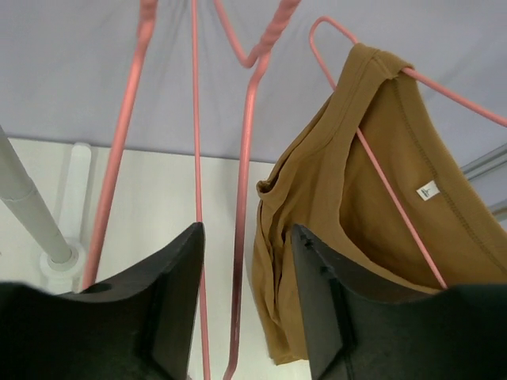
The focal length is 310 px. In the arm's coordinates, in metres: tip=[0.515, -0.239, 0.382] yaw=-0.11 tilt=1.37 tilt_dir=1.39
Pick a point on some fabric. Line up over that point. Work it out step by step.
Fabric: at (325, 186)
Going straight down, the gripper lands at: (170, 314)
Gap right in the image ~ 0.134 m
Gap up in the image ~ 0.120 m
Image right, in the arm's axes = (cos(yaw), sin(yaw)) = (cos(-0.11), sin(-0.11)) = (0.994, -0.110)
Image up, in the arm's axes = (-sin(yaw), cos(yaw)) = (0.110, 0.994)
Move = gap right * image right + gap up * image up = 0.134 * (0.994, -0.110) + 0.120 * (0.110, 0.994) = (0.146, 0.105) m
New position = tip + move = (0.515, -0.239) + (0.146, 0.105) = (0.661, -0.134) m
Distance to move = sqrt(0.146**2 + 0.105**2) = 0.180 m
Lined up before moving (within 0.02 m)? 0.180 >= 0.02, so no
